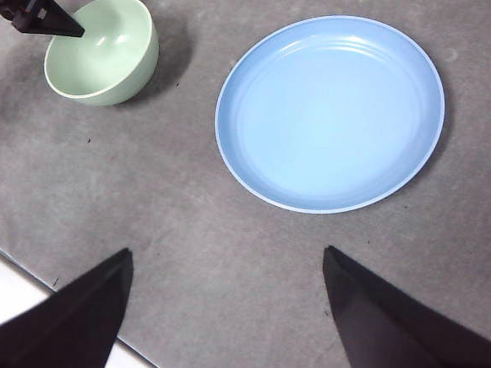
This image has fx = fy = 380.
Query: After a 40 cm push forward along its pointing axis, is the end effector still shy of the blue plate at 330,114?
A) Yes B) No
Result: B) No
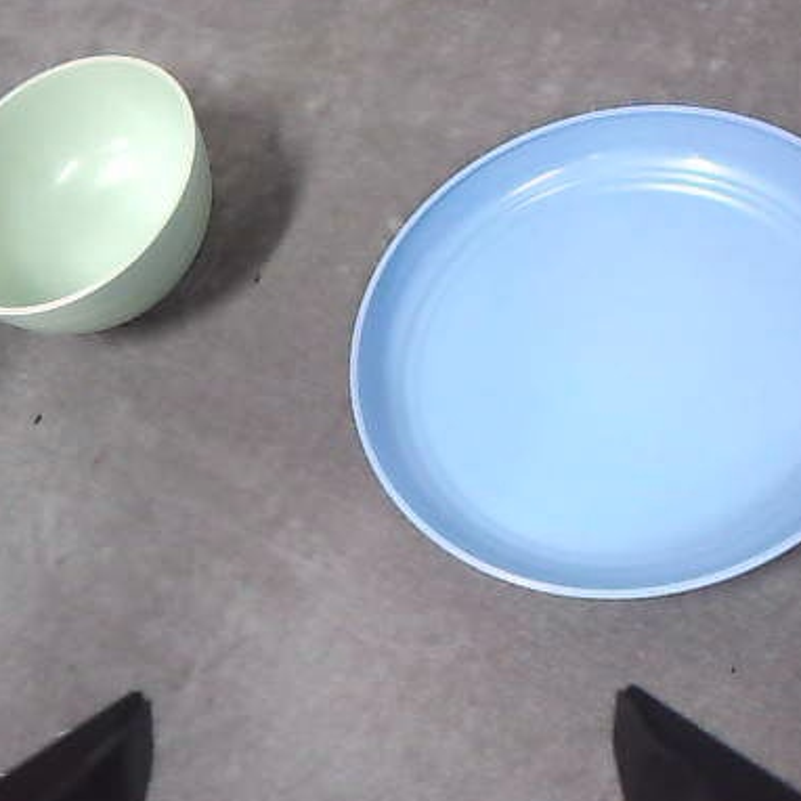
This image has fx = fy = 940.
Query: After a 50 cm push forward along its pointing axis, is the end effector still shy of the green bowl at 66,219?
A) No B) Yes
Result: A) No
